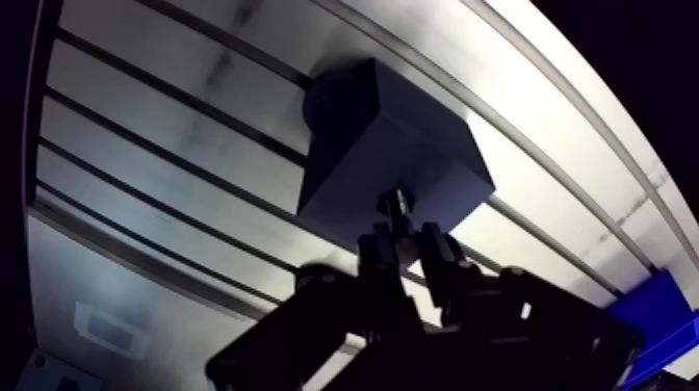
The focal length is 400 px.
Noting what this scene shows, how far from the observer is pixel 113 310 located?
1.243ft

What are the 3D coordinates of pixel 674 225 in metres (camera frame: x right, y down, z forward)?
(0.354, 0.027, 0.303)

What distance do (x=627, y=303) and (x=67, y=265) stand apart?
61.0 cm

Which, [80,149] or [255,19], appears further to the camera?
[80,149]

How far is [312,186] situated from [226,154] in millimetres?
92

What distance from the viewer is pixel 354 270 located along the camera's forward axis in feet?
1.108

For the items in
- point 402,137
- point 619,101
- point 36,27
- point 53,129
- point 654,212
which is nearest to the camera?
point 402,137

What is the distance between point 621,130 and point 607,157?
0.025 meters

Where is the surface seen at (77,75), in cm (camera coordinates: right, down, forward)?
(-18.1, -8.8, 22.9)

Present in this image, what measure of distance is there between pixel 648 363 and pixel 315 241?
45.1 cm

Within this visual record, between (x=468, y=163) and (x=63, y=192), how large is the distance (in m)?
0.324

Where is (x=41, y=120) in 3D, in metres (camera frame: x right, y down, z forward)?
(-0.234, -0.063, 0.251)

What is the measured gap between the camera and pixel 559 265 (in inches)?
12.98

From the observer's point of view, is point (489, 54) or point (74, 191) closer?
point (489, 54)

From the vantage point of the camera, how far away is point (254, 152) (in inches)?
10.52

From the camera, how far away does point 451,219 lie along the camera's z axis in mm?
204

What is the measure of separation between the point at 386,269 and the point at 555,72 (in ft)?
0.633

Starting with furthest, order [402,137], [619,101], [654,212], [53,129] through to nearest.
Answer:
[654,212] → [53,129] → [619,101] → [402,137]

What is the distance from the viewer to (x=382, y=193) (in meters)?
0.196

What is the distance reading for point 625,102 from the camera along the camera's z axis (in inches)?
8.89

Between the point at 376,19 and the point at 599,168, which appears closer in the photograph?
the point at 376,19

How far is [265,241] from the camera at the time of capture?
319 mm

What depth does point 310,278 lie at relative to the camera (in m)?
0.330
